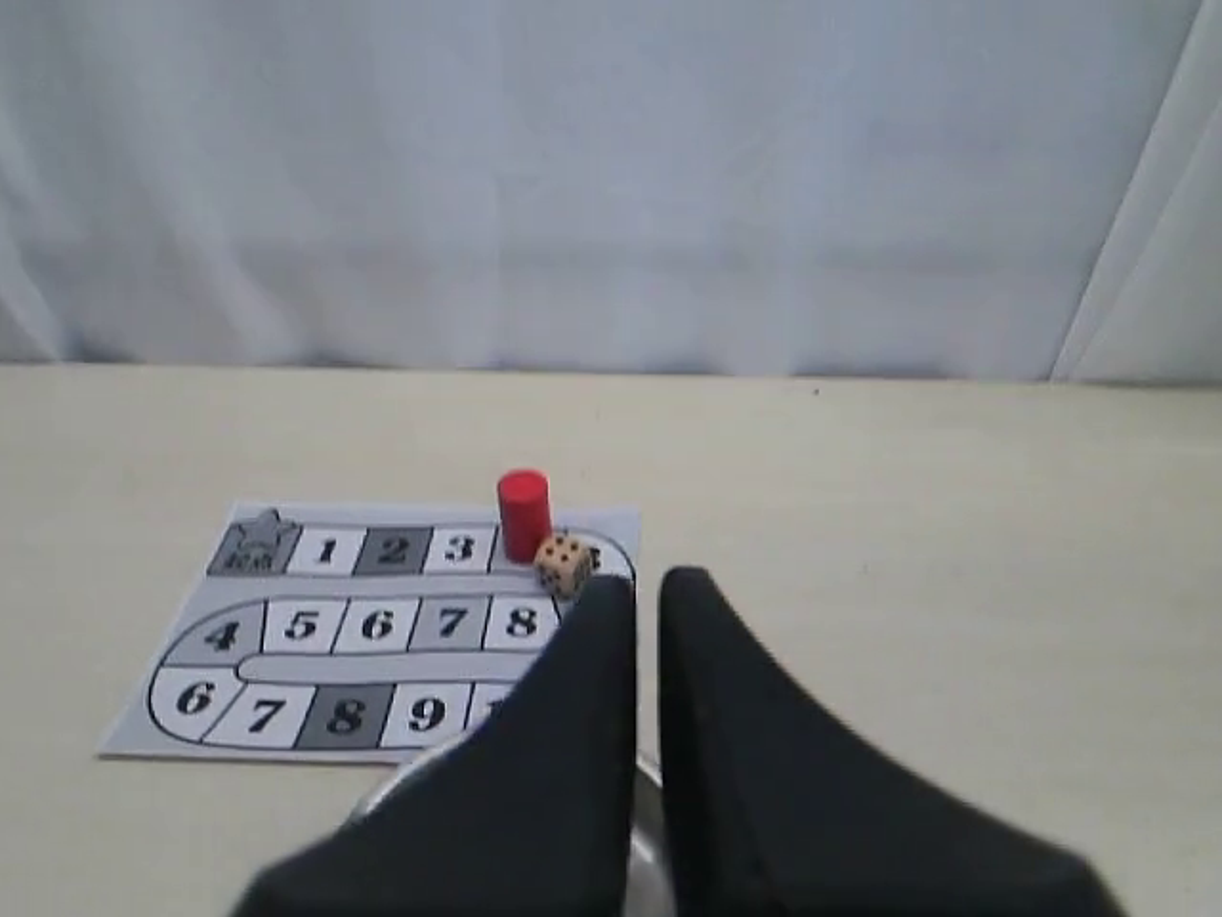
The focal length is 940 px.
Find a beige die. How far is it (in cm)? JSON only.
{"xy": [562, 558], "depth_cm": 60.5}
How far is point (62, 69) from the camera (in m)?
0.70
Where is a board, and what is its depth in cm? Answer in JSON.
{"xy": [340, 635], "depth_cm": 59.4}
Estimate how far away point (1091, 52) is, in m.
0.64
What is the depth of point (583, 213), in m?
0.74
